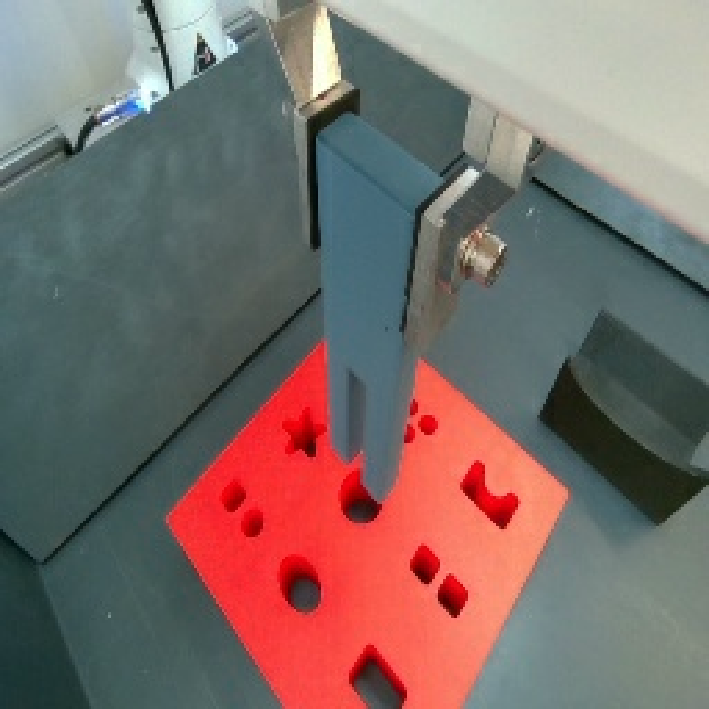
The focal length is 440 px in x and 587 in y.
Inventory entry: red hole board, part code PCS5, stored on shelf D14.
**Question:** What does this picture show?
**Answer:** A metal gripper is holding a blue-grey piece above a red board with variously shaped holes, with a dark curved block lying to the right.

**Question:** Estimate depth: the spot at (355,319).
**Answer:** Approx. 16 cm.

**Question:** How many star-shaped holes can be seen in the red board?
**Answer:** One

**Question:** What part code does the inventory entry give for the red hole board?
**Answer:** PCS5

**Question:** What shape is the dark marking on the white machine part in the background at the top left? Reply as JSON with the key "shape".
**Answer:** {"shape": "triangle"}

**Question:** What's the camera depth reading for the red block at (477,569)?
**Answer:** Approx. 32 cm.

